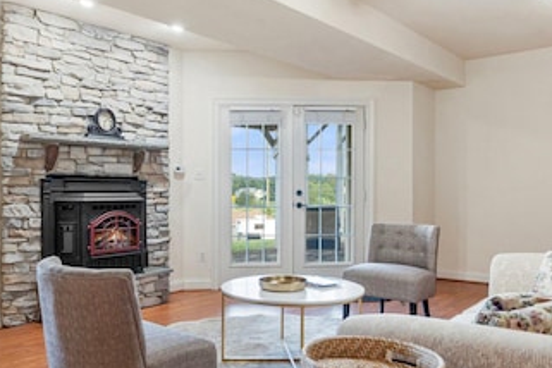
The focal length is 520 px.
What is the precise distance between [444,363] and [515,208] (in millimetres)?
5063

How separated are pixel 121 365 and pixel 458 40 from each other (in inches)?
190

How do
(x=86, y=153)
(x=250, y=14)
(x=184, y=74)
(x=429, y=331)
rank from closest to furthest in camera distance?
(x=429, y=331), (x=250, y=14), (x=86, y=153), (x=184, y=74)

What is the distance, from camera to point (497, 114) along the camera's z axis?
20.3 feet

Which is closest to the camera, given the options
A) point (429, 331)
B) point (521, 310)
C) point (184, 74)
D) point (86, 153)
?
point (429, 331)

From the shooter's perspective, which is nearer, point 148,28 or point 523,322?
point 523,322

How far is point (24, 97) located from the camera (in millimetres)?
4083

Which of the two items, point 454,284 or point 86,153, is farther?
point 454,284

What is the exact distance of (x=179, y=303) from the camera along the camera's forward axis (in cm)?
495

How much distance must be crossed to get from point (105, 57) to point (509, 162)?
178 inches

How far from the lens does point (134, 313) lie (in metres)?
1.96

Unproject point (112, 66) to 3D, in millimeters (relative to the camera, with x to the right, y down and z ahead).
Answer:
(-1543, -1103, 4734)

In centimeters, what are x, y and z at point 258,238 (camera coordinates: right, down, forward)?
(-21, 61, 578)

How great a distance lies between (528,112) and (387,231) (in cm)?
240

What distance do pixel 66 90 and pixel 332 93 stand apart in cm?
292

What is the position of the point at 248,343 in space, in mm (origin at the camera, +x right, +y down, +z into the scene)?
(-211, 1153, 3722)

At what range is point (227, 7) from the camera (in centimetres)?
350

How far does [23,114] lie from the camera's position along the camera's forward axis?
13.4ft

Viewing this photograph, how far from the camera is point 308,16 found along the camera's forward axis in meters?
3.70

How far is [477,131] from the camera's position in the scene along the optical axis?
249 inches

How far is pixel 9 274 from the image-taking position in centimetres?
399

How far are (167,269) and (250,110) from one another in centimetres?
197

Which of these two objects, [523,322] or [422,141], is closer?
[523,322]
